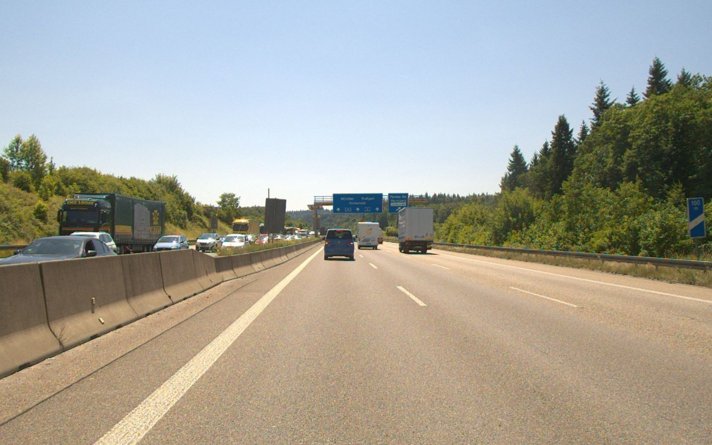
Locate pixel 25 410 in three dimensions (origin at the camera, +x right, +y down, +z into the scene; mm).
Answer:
(-2889, 1569, 6021)

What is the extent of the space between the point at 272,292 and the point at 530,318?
7.65 m

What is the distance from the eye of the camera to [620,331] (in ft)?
38.3

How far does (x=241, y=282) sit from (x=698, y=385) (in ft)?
54.8

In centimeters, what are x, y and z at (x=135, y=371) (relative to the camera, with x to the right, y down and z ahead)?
(-250, 161, 783)

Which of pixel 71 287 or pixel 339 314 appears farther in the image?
pixel 339 314

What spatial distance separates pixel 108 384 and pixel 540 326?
779 centimetres

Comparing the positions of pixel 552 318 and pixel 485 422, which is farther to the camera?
pixel 552 318

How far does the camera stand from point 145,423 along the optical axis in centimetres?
565

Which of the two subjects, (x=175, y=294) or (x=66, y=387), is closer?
(x=66, y=387)

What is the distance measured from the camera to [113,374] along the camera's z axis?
766cm

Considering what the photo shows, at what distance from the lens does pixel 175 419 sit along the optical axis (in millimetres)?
5721

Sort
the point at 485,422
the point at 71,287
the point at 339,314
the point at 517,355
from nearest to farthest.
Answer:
the point at 485,422
the point at 517,355
the point at 71,287
the point at 339,314

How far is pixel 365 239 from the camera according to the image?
78.3 metres

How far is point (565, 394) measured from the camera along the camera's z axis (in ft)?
22.8

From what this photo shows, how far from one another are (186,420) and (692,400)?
15.7 feet

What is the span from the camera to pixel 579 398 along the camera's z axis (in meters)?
6.82

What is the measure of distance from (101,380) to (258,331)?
4.08m

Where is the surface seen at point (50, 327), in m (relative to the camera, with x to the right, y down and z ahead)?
(-3.98, 1.30, 8.98)

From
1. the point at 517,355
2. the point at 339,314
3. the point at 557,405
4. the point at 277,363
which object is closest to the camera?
the point at 557,405

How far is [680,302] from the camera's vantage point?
1704cm

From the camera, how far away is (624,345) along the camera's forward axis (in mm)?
10071

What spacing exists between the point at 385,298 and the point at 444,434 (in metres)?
11.7
